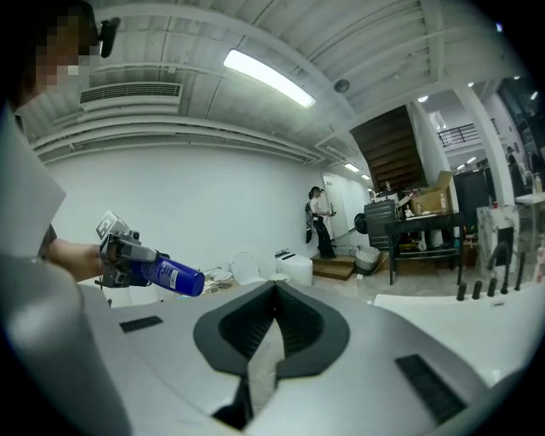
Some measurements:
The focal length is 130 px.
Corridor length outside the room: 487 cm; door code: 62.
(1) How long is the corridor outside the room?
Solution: 487 cm
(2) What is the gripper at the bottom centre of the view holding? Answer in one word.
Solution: Nothing
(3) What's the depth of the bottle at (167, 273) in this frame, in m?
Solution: 0.18 metres
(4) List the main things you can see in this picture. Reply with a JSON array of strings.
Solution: ["person at the left edge", "blue cylindrical container", "hand-held device", "black and grey gripper", "person in the background", "ceiling light", "air vent", "white wall", "dark workbench", "cardboard box", "stairs"]
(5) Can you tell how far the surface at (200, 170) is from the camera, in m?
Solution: 1.68 metres
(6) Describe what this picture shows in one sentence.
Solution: A wide-angle view from a gripper shows a white-walled workshop, with someone on the left using a hand-held device near a blue container and another person standing in the background.
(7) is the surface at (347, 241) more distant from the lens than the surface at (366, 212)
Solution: yes
